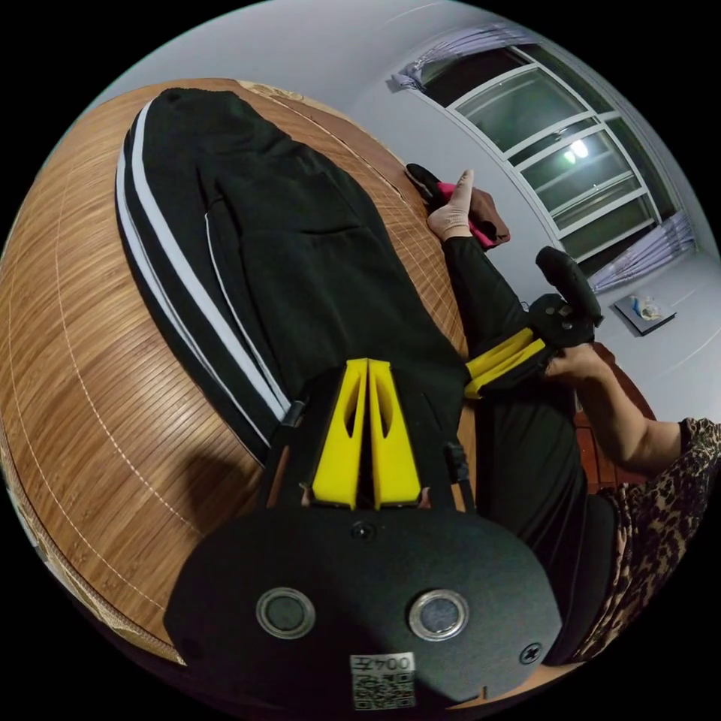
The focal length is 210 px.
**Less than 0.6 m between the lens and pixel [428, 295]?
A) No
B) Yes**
B

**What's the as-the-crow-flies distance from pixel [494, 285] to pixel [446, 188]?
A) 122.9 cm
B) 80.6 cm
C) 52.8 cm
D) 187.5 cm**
C

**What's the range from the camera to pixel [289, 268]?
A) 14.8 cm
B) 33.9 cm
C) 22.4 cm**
A

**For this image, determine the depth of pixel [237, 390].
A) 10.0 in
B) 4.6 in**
B

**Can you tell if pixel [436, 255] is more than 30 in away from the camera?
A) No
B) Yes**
A

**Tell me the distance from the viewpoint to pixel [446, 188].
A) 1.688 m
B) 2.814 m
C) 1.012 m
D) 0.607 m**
D

